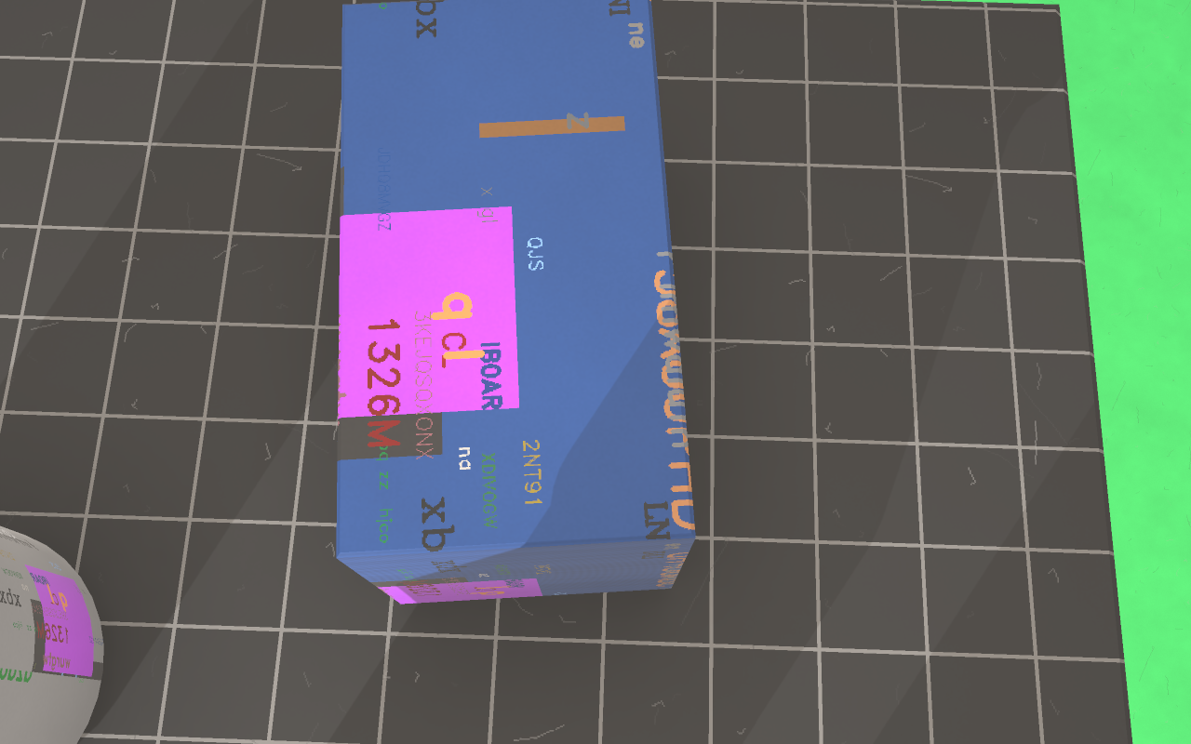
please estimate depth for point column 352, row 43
23.5 cm.
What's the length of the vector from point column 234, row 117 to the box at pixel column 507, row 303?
13.6 cm.
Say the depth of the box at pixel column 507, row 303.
21.8 cm.
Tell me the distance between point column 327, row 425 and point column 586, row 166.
10.3 cm.
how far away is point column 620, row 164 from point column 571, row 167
0.9 cm.
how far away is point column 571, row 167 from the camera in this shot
22.7 cm.
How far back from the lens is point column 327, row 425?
28.6 cm.
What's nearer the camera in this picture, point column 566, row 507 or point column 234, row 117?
Point column 566, row 507.
